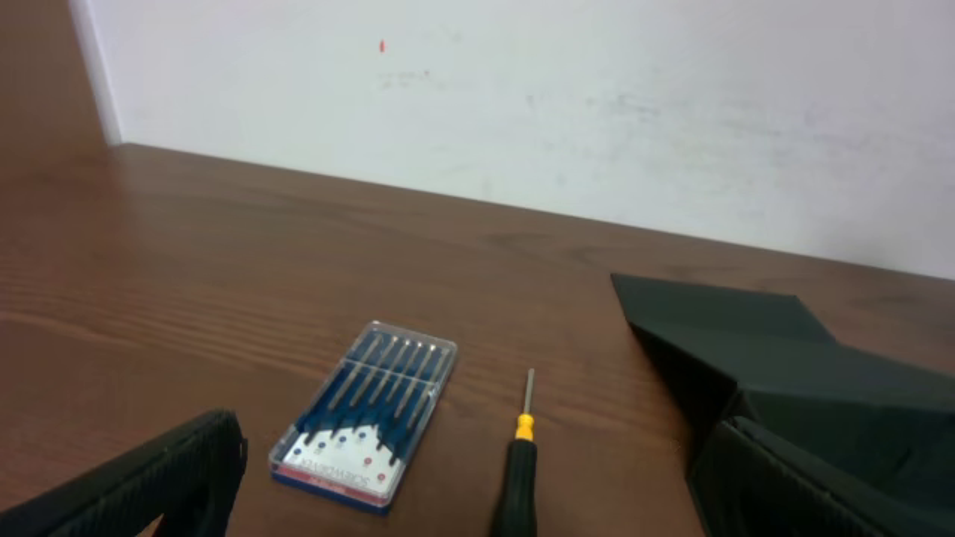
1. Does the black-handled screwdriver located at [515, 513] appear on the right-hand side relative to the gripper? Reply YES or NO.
YES
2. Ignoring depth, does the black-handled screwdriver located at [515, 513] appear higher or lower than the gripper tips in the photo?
lower
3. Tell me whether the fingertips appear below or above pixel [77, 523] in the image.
above
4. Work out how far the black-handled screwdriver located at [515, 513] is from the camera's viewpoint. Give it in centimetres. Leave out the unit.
24.9
